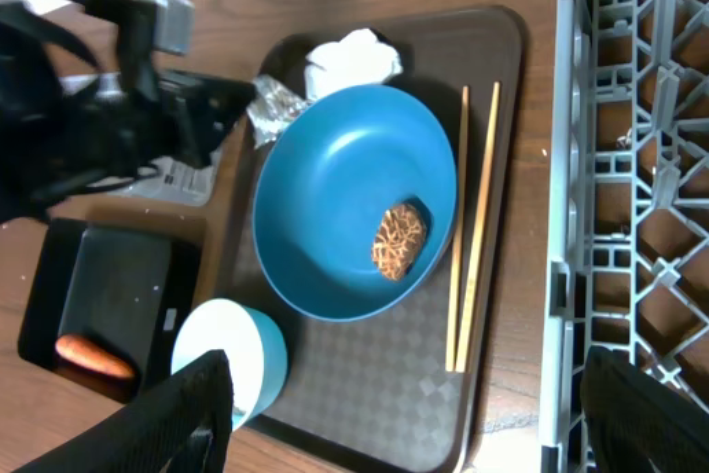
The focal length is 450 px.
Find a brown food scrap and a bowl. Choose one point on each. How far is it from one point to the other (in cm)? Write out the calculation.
Brown food scrap: pixel (397, 244), depth ≈ 36.9 cm
Bowl: pixel (362, 158), depth ≈ 43.0 cm
Difference across the image ≈ 8.7 cm
Depth difference = 43.0 - 36.9 = 6.1 cm
Distance = sqrt(difference across the image^2 + depth difference^2) = sqrt(8.7^2 + 6.1^2) = 10.6 cm
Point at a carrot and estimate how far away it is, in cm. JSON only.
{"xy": [77, 349], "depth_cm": 54.7}
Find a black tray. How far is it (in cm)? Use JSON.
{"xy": [370, 409], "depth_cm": 38.1}
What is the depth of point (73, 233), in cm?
62.0
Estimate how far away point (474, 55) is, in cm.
40.1
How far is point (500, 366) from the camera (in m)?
0.342
